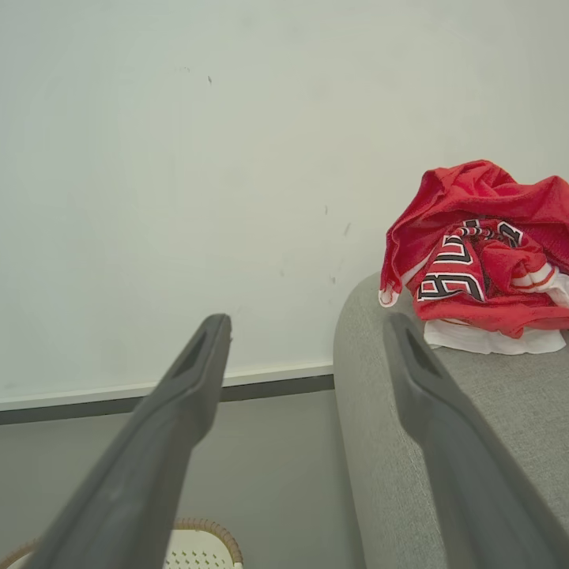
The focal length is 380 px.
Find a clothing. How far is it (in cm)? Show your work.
Pixel: (511, 258)
Opposite edges: (516, 338), (549, 177)
Size in pixels = √((549 − 516)² + (338 − 177)²) = 164 px
Real size ≈ 13.7 cm
Depth = focal length × real size / size in pixels = 380 × 13.7 / 164 = 31.7 cm
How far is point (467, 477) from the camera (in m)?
0.067
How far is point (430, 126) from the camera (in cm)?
58.5
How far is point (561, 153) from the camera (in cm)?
61.1
